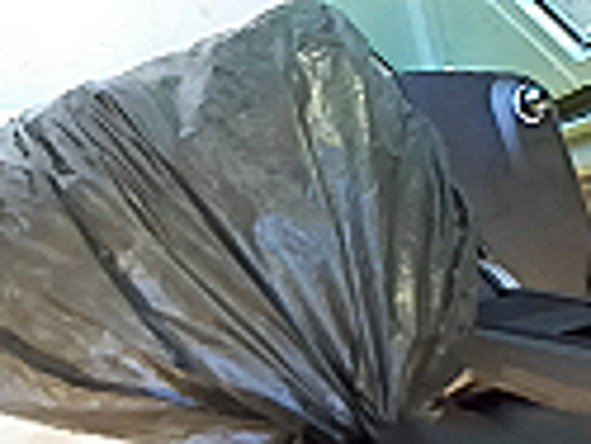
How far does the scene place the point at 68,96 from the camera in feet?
0.567

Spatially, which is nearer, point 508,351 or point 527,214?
point 508,351

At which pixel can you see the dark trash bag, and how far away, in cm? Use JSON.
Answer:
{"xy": [191, 224], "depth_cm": 14.2}

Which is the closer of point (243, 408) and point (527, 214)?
point (243, 408)

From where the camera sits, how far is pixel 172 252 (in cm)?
13.9

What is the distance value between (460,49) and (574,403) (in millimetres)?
790

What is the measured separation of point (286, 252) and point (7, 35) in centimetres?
91.9

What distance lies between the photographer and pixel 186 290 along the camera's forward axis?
0.135 meters

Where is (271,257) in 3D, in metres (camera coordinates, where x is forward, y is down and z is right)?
(0.134, 0.011, -0.007)

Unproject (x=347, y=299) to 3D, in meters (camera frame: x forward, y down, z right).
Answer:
(0.130, 0.024, 0.016)

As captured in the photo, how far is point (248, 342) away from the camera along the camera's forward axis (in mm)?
127

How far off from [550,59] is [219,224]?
28.63 inches

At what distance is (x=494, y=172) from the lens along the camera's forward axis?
563 mm

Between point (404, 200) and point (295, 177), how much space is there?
0.038 meters

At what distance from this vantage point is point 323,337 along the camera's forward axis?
127 mm

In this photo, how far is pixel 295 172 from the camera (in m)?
0.145

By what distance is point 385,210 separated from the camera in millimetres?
144

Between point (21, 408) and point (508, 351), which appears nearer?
point (21, 408)
